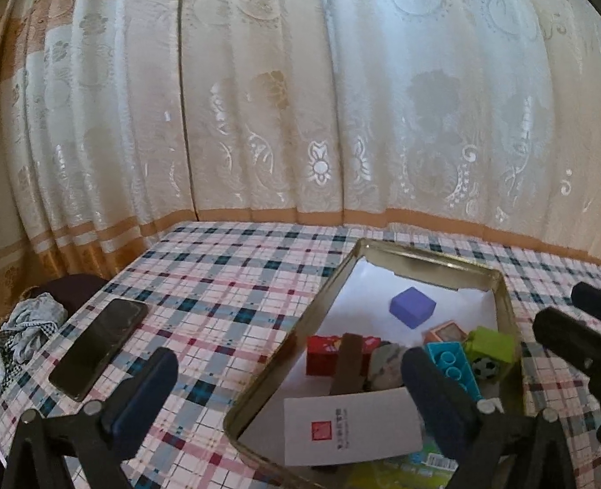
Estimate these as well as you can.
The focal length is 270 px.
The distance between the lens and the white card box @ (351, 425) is 11.7 cm.
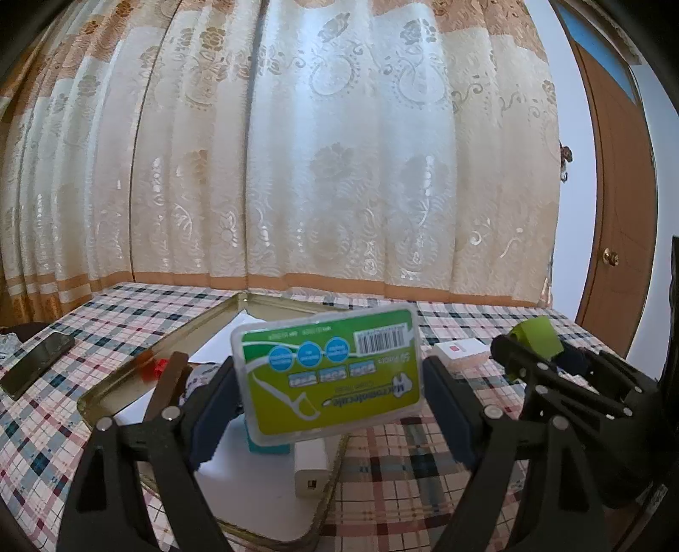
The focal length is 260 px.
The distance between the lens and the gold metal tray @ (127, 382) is 17.2 cm.
